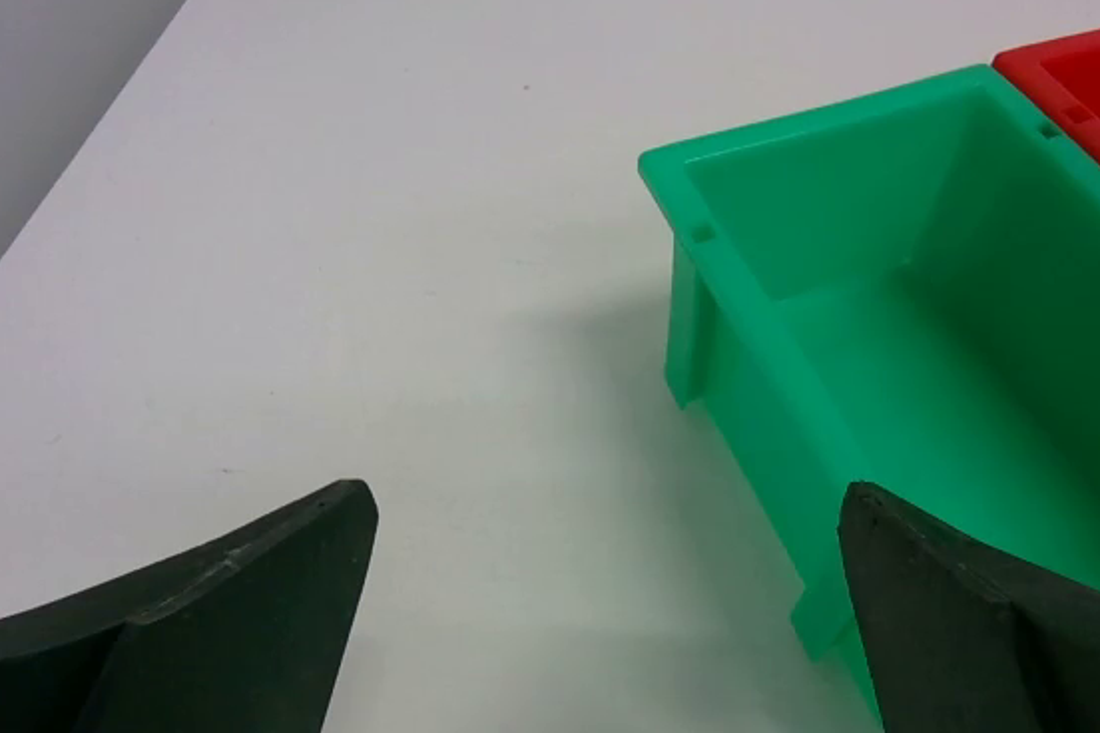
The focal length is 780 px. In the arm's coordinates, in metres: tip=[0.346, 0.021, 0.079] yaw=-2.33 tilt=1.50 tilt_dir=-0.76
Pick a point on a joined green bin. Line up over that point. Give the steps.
Joined green bin: pixel (927, 303)
Going straight down, the gripper lands at: (619, 649)
Error right in the image ≈ 0.111 m
Error up in the image ≈ 0.121 m
Image right, in the arm's axes = (cos(yaw), sin(yaw)) = (cos(-2.33), sin(-2.33)) = (-0.688, -0.725)
Image up, in the arm's axes = (-sin(yaw), cos(yaw)) = (0.725, -0.688)
Move = error right * image right + error up * image up = 0.111 * (-0.688, -0.725) + 0.121 * (0.725, -0.688) = (0.011, -0.164) m
New position = tip + move = (0.346, 0.021) + (0.011, -0.164) = (0.357, -0.143) m
Distance to move = sqrt(0.011^2 + (-0.164)^2) = 0.164 m
Lined up already (within 0.02 m)? 0.164 >= 0.02, so no
